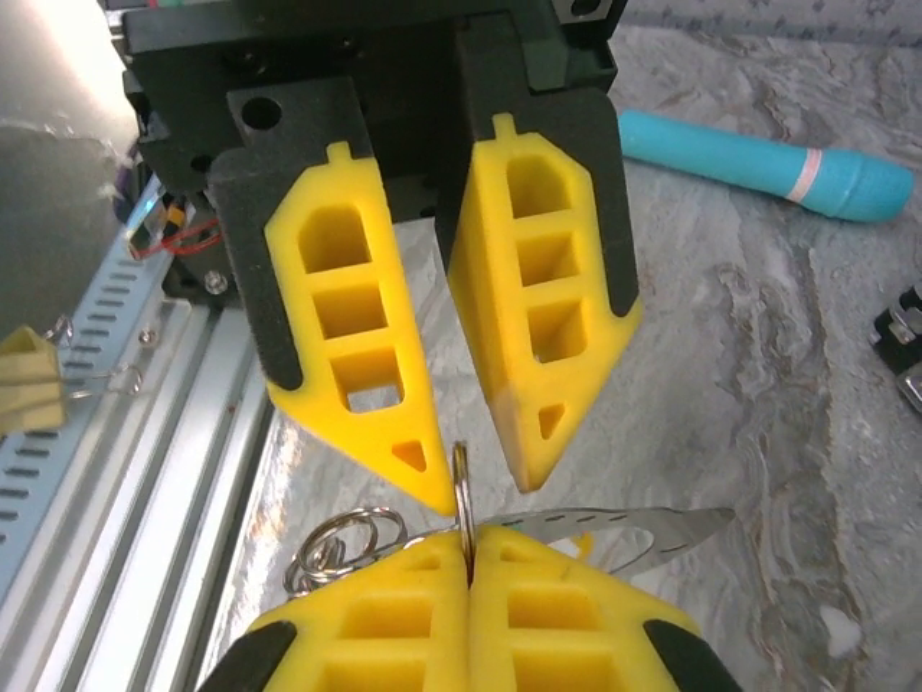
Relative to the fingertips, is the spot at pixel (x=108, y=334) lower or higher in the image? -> Higher.
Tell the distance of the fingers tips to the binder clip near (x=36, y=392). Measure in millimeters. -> 284 millimeters.
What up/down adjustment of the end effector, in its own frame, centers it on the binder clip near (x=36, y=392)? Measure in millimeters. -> Down 68 millimeters.
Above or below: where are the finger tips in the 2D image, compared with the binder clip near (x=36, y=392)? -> Below.
